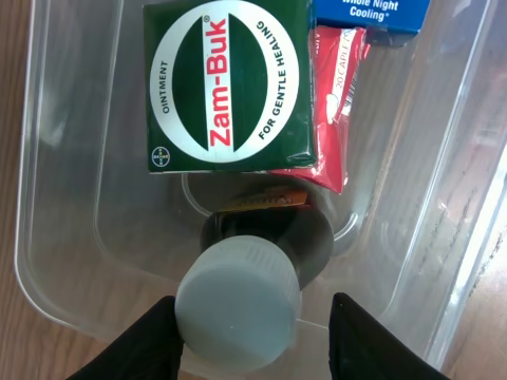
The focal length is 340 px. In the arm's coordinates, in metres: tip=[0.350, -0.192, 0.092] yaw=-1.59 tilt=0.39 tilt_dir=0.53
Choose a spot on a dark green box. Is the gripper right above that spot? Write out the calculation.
Dark green box: pixel (229, 116)
Going straight down, the gripper lands at: (244, 312)
Gap right in the picture ≈ -0.013 m
Gap up in the picture ≈ 0.056 m
Picture right, in the arm's axes = (cos(yaw), sin(yaw)) = (cos(-1.59), sin(-1.59)) = (-0.019, -1.000)
Picture up, in the arm's axes = (-sin(yaw), cos(yaw)) = (1.000, -0.019)
Move = gap right * picture right + gap up * picture up = -0.013 * (-0.019, -1.000) + 0.056 * (1.000, -0.019) = (0.056, 0.012) m
Goal = tip + move = (0.350, -0.192) + (0.056, 0.012) = (0.406, -0.180) m
Length of the move = sqrt(0.056^2 + 0.012^2) = 0.057 m
Lined up (within 0.02 m)? 0.057 >= 0.02, so no
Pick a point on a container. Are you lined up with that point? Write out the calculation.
Container: pixel (450, 93)
Going straight down, the gripper lands at: (244, 312)
Gap right in the picture ≈ 0.081 m
Gap up in the picture ≈ 0.074 m
Picture right, in the arm's axes = (cos(yaw), sin(yaw)) = (cos(-1.59), sin(-1.59)) = (-0.019, -1.000)
Picture up, in the arm's axes = (-sin(yaw), cos(yaw)) = (1.000, -0.019)
Move = gap right * picture right + gap up * picture up = 0.081 * (-0.019, -1.000) + 0.074 * (1.000, -0.019) = (0.072, -0.082) m
Goal = tip + move = (0.350, -0.192) + (0.072, -0.082) = (0.422, -0.274) m
Length of the move = sqrt(0.072^2 + (-0.082)^2) = 0.109 m
Lined up (within 0.02 m)? 0.109 >= 0.02, so no
